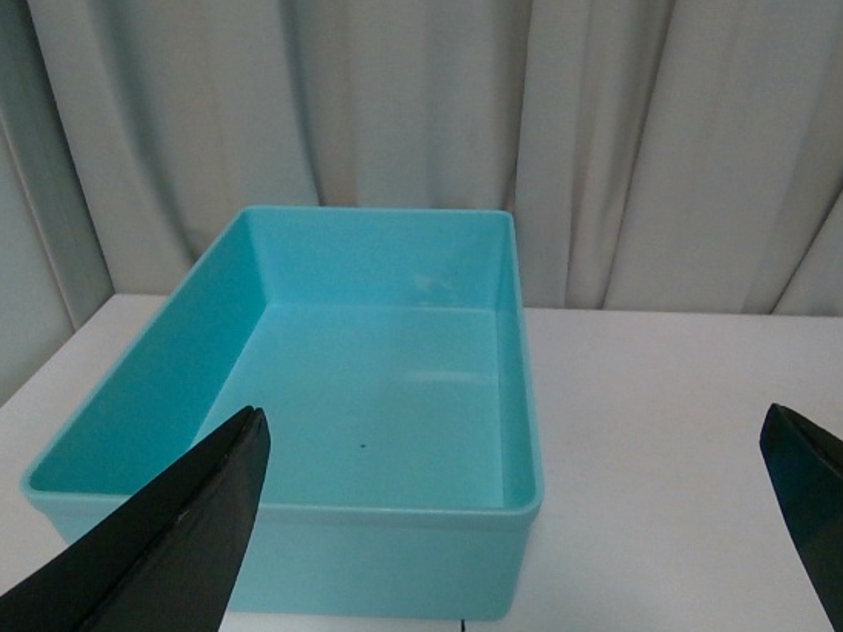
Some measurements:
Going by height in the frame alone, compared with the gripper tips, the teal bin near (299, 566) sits lower.
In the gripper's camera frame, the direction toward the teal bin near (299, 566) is down.
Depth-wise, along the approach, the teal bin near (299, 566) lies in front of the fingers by 10.8 centimetres.
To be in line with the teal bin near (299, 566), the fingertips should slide 8.1 centimetres left.
